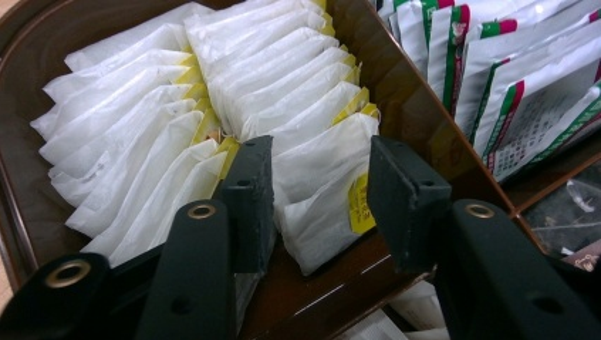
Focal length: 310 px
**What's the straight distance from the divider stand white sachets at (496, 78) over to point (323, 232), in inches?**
Around 3.1 inches, point to point.

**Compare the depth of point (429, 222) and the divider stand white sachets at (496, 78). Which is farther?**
The divider stand white sachets at (496, 78), it's more distant.

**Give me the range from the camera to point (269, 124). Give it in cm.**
Roughly 11.0 centimeters.

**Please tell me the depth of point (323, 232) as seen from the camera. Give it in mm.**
About 111 millimeters from the camera.

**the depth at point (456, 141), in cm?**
I'd estimate 10.4 centimeters.

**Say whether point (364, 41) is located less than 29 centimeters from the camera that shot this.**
Yes

